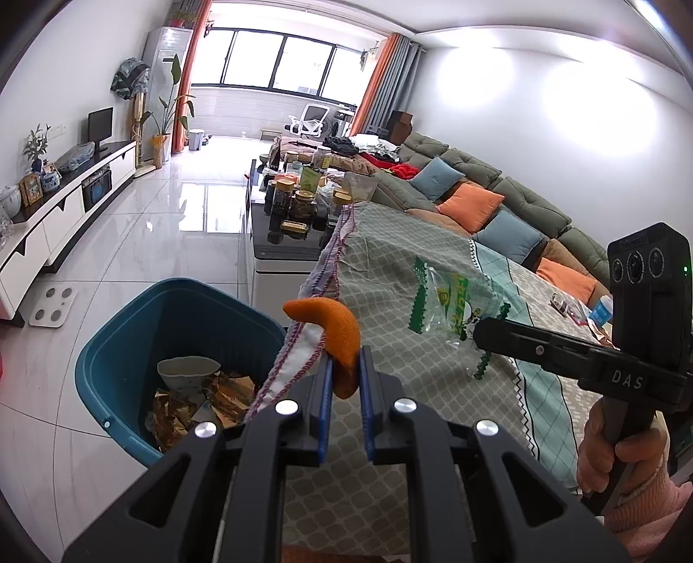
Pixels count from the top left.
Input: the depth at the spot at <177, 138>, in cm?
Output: 245.7 cm
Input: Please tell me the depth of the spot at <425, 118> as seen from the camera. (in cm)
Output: 283.3 cm
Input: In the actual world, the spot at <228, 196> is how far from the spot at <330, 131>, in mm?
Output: 2704 mm
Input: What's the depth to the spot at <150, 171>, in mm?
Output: 2043 mm
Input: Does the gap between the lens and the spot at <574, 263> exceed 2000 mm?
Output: No
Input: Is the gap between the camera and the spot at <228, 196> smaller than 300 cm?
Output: Yes
